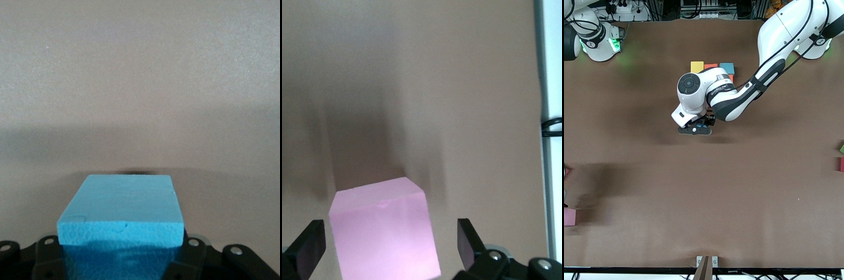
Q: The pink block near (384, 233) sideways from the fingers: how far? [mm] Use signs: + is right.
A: -3
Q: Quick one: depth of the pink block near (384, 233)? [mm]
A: 139
